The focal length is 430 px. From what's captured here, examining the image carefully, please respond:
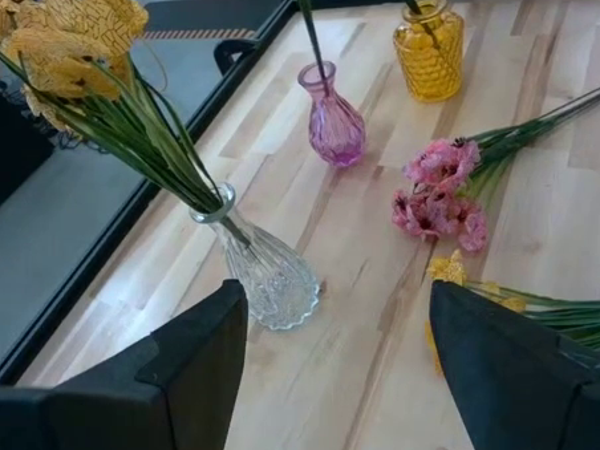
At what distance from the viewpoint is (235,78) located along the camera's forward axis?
650mm

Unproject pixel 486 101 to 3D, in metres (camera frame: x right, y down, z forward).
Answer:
(0.202, -0.134, 0.463)

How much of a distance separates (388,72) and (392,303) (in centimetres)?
32.5

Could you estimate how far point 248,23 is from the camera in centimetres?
266.5

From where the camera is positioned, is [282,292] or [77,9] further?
[282,292]

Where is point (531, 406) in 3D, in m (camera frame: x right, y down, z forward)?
(0.036, 0.029, 0.067)

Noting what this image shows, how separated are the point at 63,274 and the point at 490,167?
6.226 ft

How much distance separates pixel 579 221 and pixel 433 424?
0.203 meters

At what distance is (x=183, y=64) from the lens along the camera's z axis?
2631 millimetres

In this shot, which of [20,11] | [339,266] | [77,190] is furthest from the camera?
[77,190]

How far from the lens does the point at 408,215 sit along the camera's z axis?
37.1 centimetres

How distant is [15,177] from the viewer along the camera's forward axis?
2392 mm

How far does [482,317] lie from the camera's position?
0.083 metres

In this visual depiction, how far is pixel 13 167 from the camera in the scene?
7.777 feet

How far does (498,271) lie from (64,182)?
2.422 m

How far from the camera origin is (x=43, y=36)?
0.178 m

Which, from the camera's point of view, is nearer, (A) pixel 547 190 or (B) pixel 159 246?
(A) pixel 547 190

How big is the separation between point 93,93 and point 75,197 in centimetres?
222.7

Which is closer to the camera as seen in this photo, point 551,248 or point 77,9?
point 77,9

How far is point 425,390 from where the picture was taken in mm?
312

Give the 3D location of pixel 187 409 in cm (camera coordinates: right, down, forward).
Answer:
(-1.7, 2.9, 6.7)

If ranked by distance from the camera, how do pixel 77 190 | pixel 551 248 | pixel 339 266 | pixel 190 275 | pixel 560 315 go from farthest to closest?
pixel 77 190
pixel 190 275
pixel 339 266
pixel 551 248
pixel 560 315

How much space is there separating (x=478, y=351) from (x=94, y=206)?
87.83 inches
